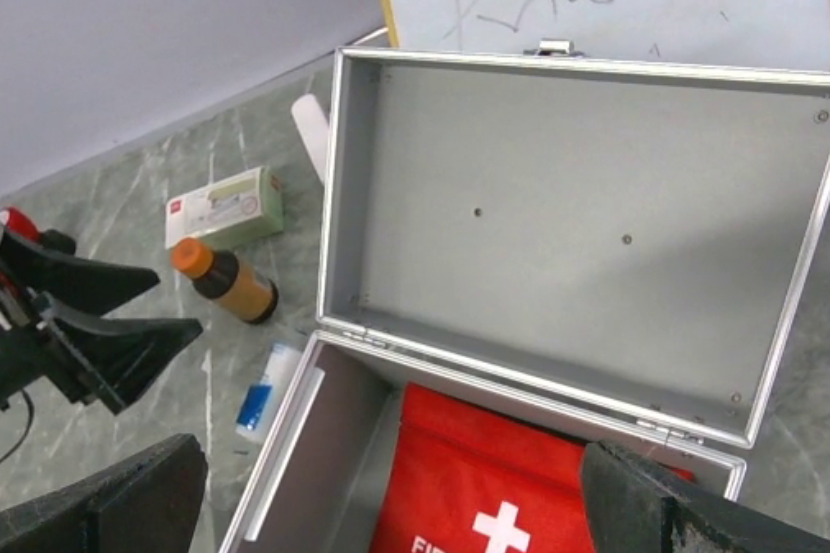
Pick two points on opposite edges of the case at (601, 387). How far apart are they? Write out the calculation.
Real size ≈ 25.1 cm
Edges: (319, 301), (754, 435)
Apparent size = √((754 - 319)² + (435 - 301)²) = 455 px
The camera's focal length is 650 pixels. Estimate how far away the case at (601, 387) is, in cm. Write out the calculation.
Depth = focal length · real size / apparent size = 650 · 25.1 / 455 = 35.9 cm
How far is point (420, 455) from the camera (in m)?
0.432
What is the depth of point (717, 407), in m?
0.317
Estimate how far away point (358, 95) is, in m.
0.372
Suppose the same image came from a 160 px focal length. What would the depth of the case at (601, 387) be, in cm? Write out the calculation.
Depth = focal length · real size / apparent size = 160 · 25.1 / 455 = 8.8 cm
